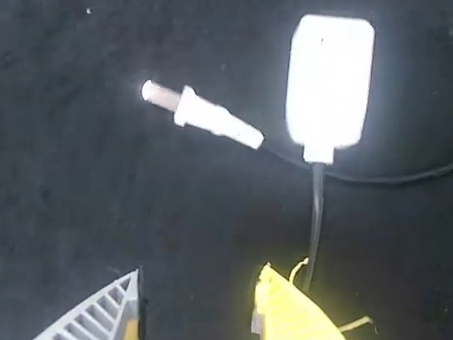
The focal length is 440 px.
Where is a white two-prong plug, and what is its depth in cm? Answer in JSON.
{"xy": [201, 111], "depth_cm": 20.0}
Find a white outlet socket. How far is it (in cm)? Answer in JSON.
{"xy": [331, 80], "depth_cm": 18.4}
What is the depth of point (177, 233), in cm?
19.9
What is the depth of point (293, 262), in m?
0.197
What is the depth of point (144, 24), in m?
0.205
